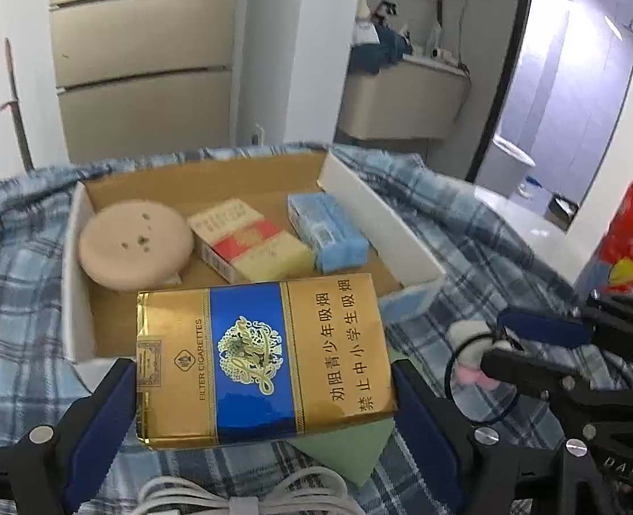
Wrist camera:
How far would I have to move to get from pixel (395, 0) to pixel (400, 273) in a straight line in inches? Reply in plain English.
Around 76.8 inches, point to point.
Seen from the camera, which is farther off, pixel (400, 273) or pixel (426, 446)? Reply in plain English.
Looks like pixel (400, 273).
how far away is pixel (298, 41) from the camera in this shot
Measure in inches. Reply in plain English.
Maybe 42.1 inches.
